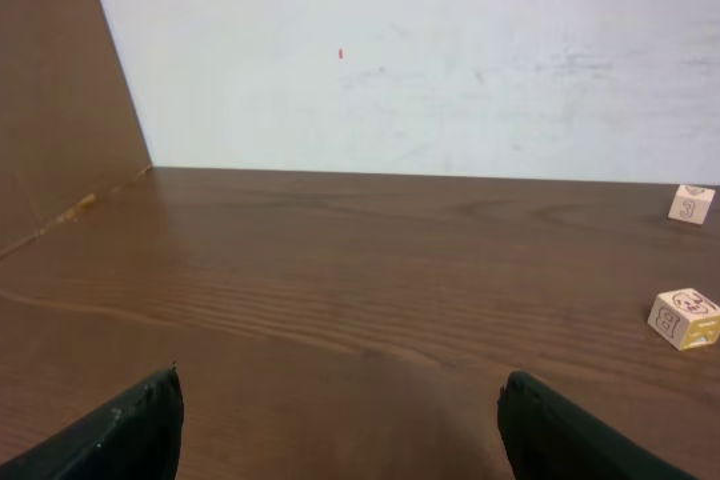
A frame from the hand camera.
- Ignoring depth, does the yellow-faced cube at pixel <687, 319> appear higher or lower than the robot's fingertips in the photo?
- The yellow-faced cube at pixel <687, 319> is higher in the photo.
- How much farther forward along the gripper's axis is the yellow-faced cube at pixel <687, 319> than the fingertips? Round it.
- Still 0.17m.
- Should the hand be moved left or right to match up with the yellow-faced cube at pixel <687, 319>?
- That's right.
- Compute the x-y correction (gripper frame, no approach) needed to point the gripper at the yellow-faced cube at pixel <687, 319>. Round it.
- It's 0.24m right and 0.11m down.
